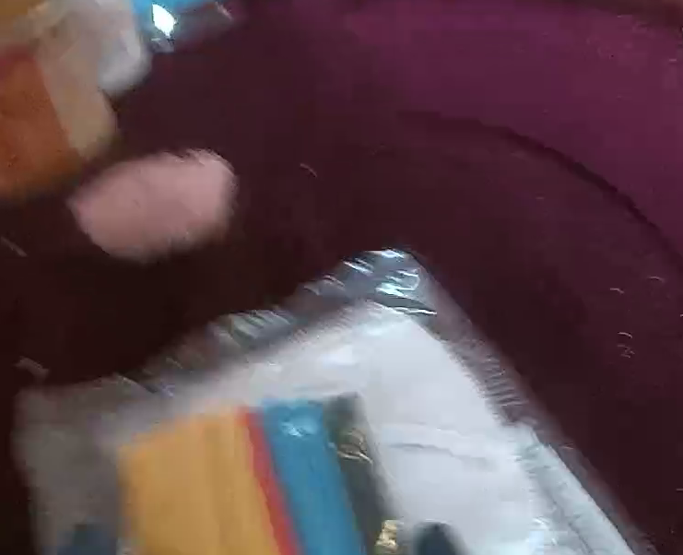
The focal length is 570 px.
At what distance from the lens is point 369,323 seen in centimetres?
15.6

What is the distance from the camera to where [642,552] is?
0.407ft

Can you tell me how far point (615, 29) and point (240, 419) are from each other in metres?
0.396

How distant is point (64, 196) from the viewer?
0.756 feet

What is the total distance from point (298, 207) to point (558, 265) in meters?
0.098

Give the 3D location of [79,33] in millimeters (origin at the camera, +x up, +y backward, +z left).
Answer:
(116, -221, 112)

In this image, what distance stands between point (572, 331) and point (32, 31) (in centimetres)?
23.2

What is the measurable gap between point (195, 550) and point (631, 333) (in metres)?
0.152

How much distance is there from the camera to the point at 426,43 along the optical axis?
1.044ft

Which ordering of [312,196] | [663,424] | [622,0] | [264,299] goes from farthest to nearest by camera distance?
[622,0], [312,196], [264,299], [663,424]

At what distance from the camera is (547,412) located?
15.4cm

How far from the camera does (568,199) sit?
0.720 ft

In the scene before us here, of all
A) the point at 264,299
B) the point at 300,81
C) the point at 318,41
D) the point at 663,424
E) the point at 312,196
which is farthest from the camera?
the point at 318,41

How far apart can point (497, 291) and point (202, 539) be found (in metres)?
0.126

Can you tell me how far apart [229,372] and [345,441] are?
5.1 centimetres

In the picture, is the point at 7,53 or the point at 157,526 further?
the point at 7,53

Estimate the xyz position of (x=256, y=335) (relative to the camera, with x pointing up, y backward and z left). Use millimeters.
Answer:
(-17, -167, 25)

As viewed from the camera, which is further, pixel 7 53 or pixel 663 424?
pixel 7 53

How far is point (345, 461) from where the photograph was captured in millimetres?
112

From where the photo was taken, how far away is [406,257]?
0.196m

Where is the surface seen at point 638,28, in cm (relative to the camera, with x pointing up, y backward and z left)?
(20.1, -36.6, -23.2)

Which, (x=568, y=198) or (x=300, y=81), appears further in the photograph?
(x=300, y=81)

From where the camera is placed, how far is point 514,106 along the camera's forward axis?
0.269 meters
